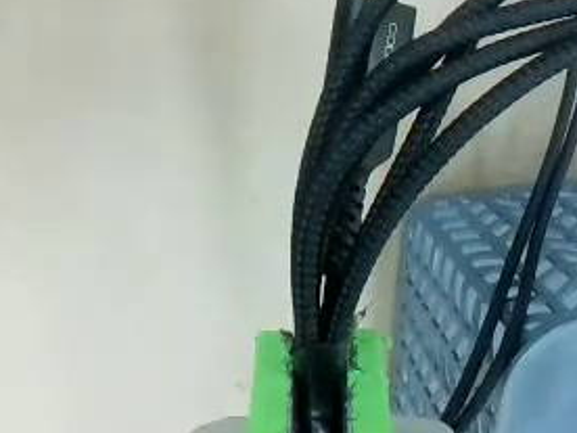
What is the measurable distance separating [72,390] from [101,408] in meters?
0.018

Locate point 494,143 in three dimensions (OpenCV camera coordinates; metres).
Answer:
(0.093, -0.033, 0.332)

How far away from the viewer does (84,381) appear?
34.5 centimetres

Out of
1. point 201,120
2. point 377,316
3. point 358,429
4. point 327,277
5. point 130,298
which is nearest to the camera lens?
point 358,429

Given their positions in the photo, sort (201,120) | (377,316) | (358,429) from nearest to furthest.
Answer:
(358,429), (201,120), (377,316)

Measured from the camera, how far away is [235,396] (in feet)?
1.194

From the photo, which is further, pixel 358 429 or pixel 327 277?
pixel 327 277

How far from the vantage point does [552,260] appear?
0.274 m

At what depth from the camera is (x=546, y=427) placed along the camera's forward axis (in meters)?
0.410

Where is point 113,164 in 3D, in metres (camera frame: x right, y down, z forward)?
(-0.071, -0.021, 0.304)

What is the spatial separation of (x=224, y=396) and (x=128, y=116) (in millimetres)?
148

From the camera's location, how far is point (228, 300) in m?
0.340

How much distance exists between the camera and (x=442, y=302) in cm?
30.7

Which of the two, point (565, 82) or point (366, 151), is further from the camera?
point (565, 82)

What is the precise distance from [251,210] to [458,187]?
0.095m

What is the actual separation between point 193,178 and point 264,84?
49 millimetres

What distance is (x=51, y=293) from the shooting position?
12.70 inches

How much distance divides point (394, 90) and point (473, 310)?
0.561 ft

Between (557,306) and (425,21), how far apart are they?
0.129 m

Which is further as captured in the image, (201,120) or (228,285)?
(228,285)

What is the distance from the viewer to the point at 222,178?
1.034 ft

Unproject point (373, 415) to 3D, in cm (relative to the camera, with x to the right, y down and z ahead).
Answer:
(1.3, 3.2, 11.8)

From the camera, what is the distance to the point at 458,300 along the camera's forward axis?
11.37 inches
